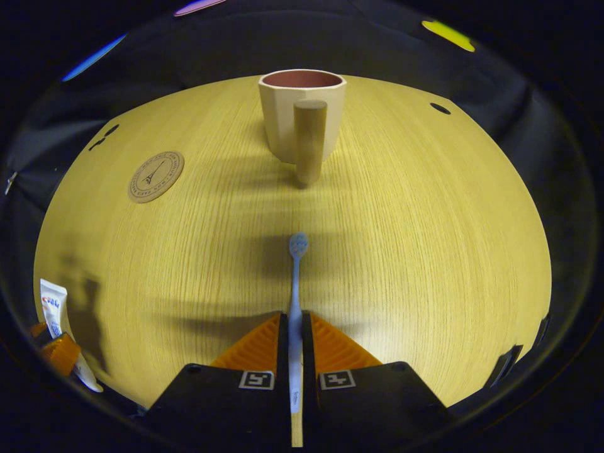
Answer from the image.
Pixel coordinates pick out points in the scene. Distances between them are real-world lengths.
- What's the distance between the spot at (301, 267) and the spot at (435, 356)? Round it.
- Estimated: 7 inches.
- How far into the scene is the spot at (301, 267), counting from the camera? Round it.
- I'd estimate 6 inches.
- How far are the spot at (262, 206) and the spot at (387, 362) from each other? Round it.
- I'd say 8 inches.
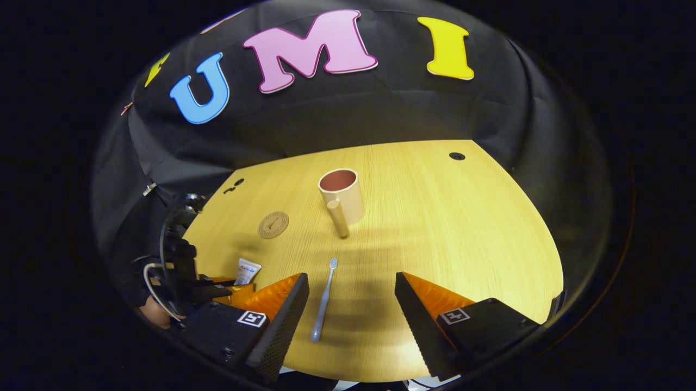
- What's the distance between the spot at (472, 147) and the spot at (352, 219)? Round it.
- Estimated: 20 inches.
- How far into the scene is the spot at (333, 196), counting from the camera? Round it.
- I'd estimate 12 inches.
- How far are the spot at (445, 202) and the spot at (217, 106) from each other? Round it.
- I'd say 30 inches.
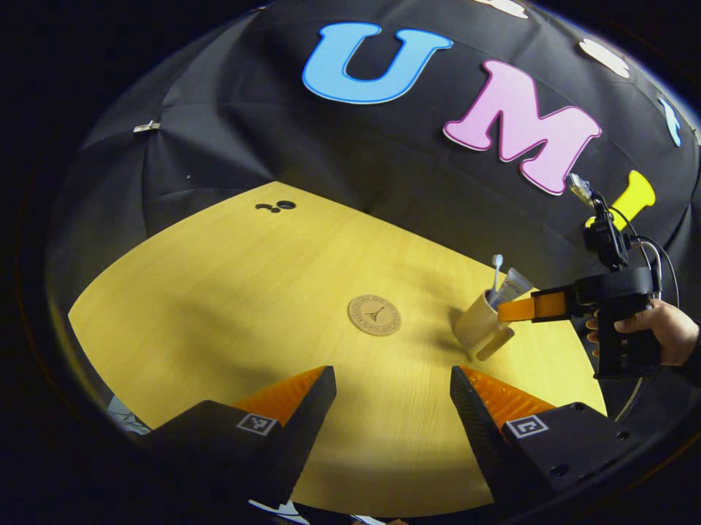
- What's the distance between the spot at (299, 407) and the spot at (572, 170)? Round it.
- Estimated: 28 inches.
- How far into the scene is the spot at (572, 170), counting from the camera? Round it.
- I'd estimate 14 inches.
- How far are the spot at (313, 162) and the spot at (478, 356) from each other? Round it.
- I'd say 27 inches.
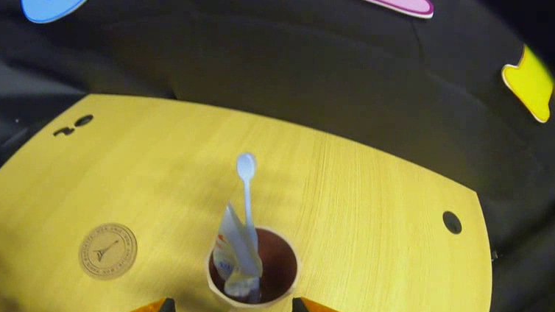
- What's the distance between the spot at (221, 82) and the spot at (174, 148)? Round it.
- Estimated: 7 inches.
- How far into the scene is the spot at (375, 150), counting from the camera? Round it.
- I'd estimate 18 inches.
- How far are the spot at (160, 63) and the spot at (131, 268) from each other? Round it.
- I'd say 16 inches.
